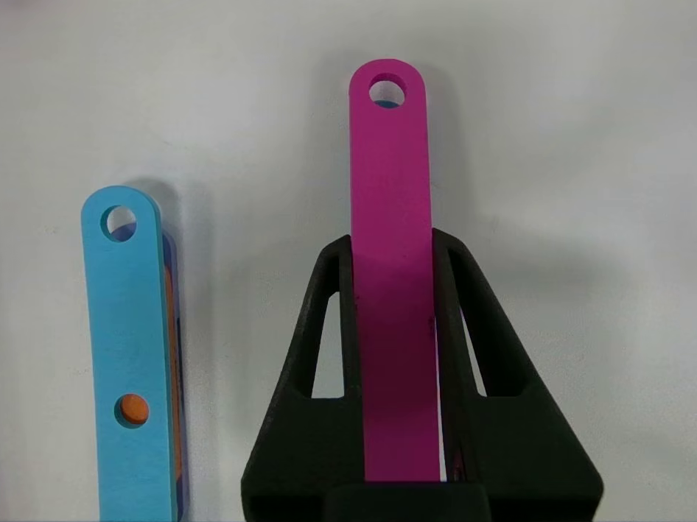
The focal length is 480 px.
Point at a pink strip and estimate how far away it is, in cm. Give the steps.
Location: (389, 148)
Edge pixels: (354, 271), (432, 268)
Apparent size = sqrt((432 - 354)^2 + (271 - 268)^2) = 78 px
Physical size ≈ 2.0 cm
Distance from the camera = focal length * physical size / apparent size = 480 * 2.0 / 78 = 12.3 cm
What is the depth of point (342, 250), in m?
0.122
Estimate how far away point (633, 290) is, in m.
0.132
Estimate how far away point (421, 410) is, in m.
0.117
